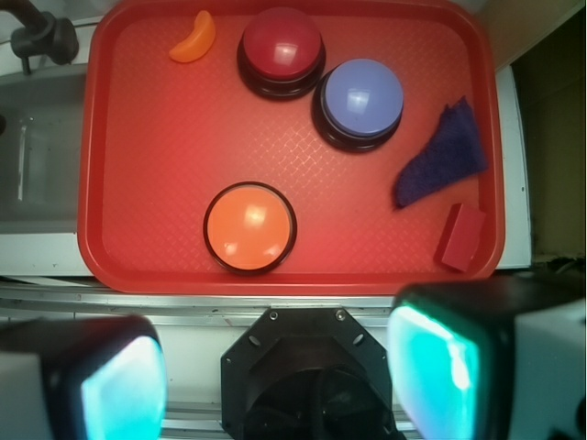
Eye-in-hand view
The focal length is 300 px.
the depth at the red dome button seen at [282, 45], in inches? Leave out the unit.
10.6

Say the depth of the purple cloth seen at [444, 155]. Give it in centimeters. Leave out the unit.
28.3

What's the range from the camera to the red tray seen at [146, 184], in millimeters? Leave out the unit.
294

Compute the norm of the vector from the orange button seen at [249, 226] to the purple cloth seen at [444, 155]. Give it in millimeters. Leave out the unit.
197

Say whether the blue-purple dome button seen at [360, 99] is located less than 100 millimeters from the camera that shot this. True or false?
false

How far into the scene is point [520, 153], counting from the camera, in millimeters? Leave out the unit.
299

